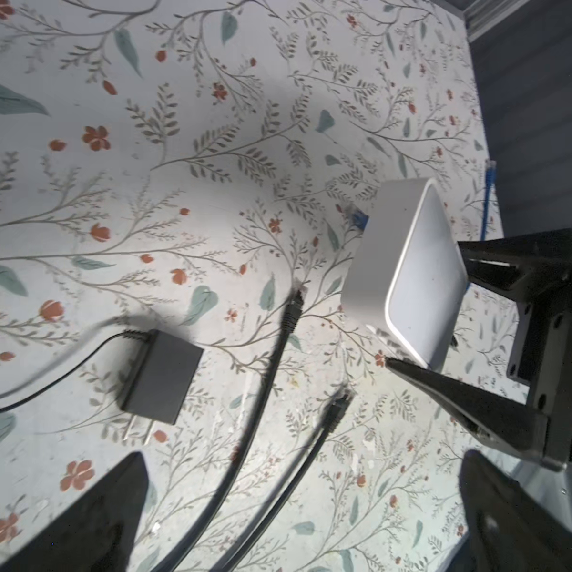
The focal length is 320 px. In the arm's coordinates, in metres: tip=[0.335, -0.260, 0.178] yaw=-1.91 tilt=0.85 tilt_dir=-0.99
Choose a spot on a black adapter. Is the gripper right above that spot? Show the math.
Black adapter: at (154, 396)
Spot straight below the gripper: (177, 405)
Error right in the picture ≈ -0.014 m
Error up in the picture ≈ 0.007 m
Picture right, in the arm's axes = (cos(yaw), sin(yaw)) = (cos(-1.91), sin(-1.91)) = (-0.333, -0.943)
Picture up, in the arm's axes = (-sin(yaw), cos(yaw)) = (0.943, -0.333)
Move = error right · picture right + error up · picture up = -0.014 · (-0.333, -0.943) + 0.007 · (0.943, -0.333) = (0.011, 0.011) m
Goal = tip + move = (0.335, -0.260) + (0.011, 0.011) = (0.346, -0.249) m
Distance to move = √(0.011² + 0.011²) = 0.016 m
Lined up (within 0.02 m)? 0.016 < 0.02, so yes
